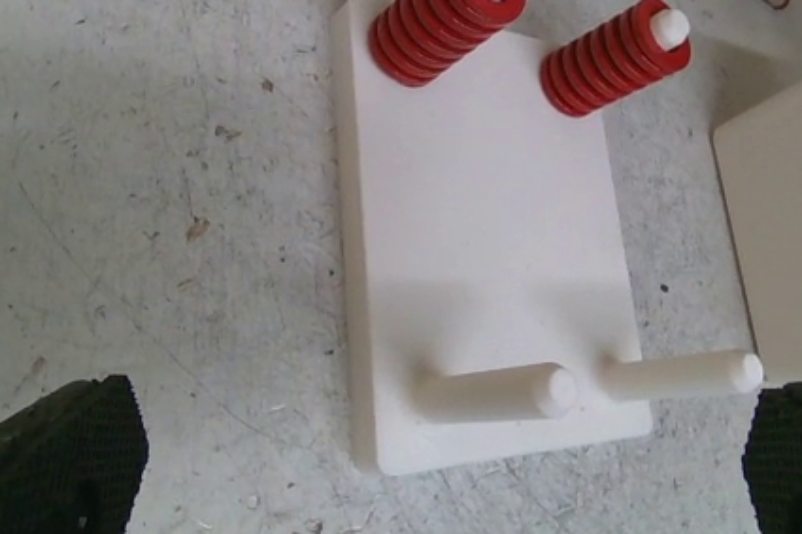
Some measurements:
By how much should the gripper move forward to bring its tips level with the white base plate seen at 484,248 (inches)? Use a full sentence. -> For the fingertips to be even with the white base plate seen at 484,248, the arm must advance 5.8 in.
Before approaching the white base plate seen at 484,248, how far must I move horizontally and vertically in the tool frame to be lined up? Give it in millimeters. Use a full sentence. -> To line the gripper up with the white base plate seen at 484,248 in its own frame, it should move 10 mm right and 65 mm down.
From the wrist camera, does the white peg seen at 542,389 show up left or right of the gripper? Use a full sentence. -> The white peg seen at 542,389 is positioned to the gripper's right.
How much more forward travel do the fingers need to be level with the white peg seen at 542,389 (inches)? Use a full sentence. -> Along where the gripper points, the separation between its tips and the white peg seen at 542,389 is 2.6 in.
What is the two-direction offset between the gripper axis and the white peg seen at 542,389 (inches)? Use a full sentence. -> The sideways and vertical offset from the gripper's axis to the white peg seen at 542,389 is 0.8 in right and 2.1 in down.
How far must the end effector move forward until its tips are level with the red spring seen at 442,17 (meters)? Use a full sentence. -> Along where the gripper points, the separation between its tips and the red spring seen at 442,17 is 0.151 m.
